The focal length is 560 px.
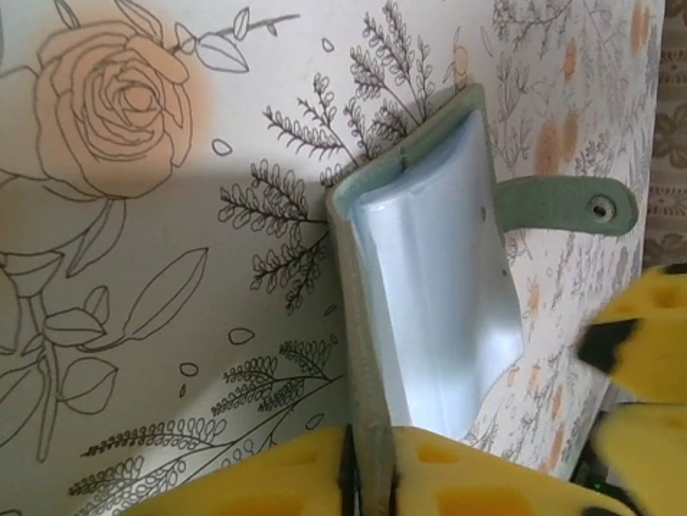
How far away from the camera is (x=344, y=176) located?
133 mm

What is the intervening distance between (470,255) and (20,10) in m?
0.13

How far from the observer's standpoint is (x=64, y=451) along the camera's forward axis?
85 millimetres

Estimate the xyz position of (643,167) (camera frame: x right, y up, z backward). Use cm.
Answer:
(27.6, 8.3, -50.4)

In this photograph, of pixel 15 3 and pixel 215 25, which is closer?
pixel 15 3

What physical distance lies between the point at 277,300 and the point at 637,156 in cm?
45.4

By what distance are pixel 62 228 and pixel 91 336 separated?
0.02 metres

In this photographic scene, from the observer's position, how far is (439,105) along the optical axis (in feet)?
0.55

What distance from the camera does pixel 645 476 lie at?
0.14m

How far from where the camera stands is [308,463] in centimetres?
7.7

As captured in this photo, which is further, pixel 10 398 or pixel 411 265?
pixel 411 265

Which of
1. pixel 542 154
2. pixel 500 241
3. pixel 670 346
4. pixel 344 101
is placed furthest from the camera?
pixel 542 154

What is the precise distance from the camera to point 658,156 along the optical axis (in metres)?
0.58

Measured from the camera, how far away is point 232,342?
0.364 ft

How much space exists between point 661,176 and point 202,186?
613mm

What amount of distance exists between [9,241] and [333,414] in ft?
0.30

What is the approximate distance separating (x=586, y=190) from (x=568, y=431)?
260 millimetres

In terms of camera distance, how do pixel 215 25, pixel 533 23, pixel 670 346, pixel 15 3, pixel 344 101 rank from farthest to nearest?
pixel 533 23
pixel 670 346
pixel 344 101
pixel 215 25
pixel 15 3

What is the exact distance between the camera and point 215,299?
4.16 inches

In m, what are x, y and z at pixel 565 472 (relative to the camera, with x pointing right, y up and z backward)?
(0.159, -0.153, -0.399)

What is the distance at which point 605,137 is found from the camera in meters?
0.36

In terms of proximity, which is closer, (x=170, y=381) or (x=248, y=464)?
(x=248, y=464)

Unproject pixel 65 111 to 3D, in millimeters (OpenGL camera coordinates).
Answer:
(-39, 20, -78)
